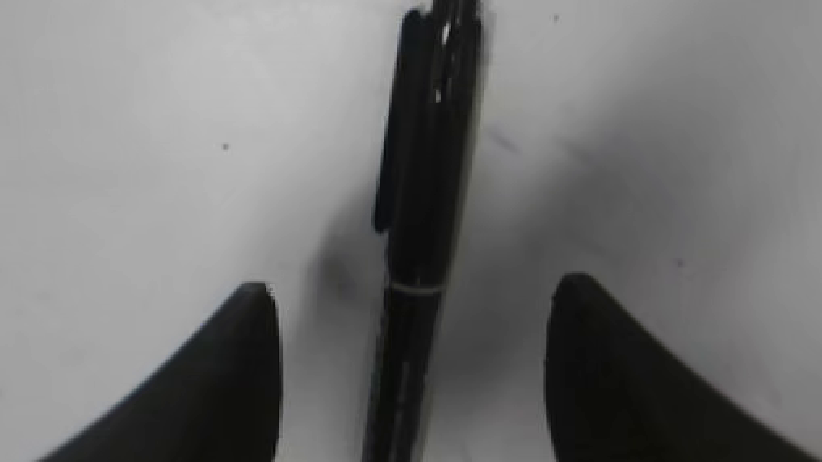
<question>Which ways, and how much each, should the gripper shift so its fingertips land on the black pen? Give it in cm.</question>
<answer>0.1 centimetres right; 2.3 centimetres up; 0.9 centimetres forward.</answer>
